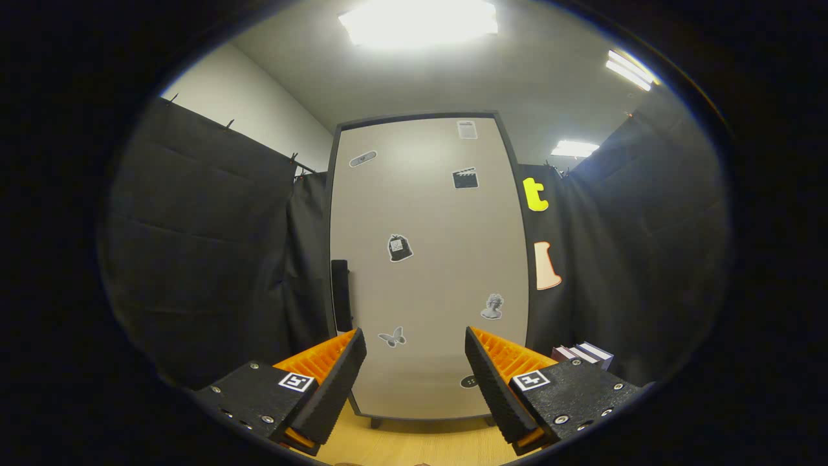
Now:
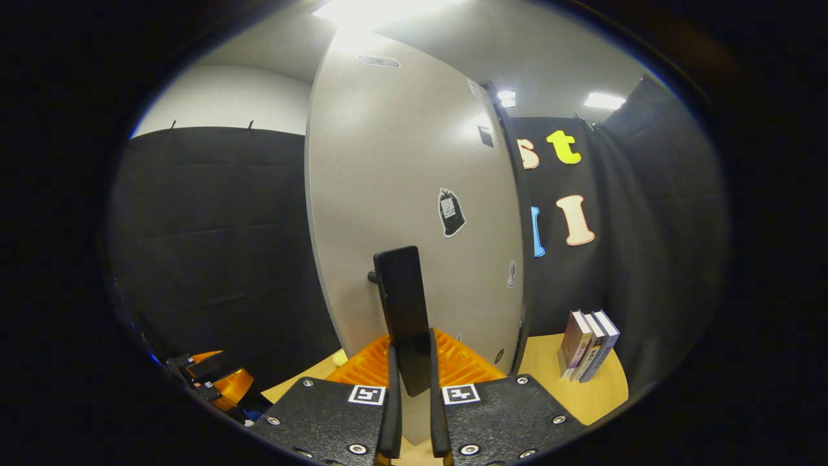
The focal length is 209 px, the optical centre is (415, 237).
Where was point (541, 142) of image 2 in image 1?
hidden
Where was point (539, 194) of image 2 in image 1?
hidden
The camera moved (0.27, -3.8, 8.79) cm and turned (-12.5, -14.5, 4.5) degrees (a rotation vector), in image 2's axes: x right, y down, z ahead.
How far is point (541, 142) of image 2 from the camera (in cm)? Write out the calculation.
Match in image 1: hidden, so can't triangulate
Depth by eye ≈ 89.9 cm
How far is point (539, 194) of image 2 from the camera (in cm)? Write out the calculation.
Match in image 1: hidden, so can't triangulate
Depth by eye ≈ 91.1 cm
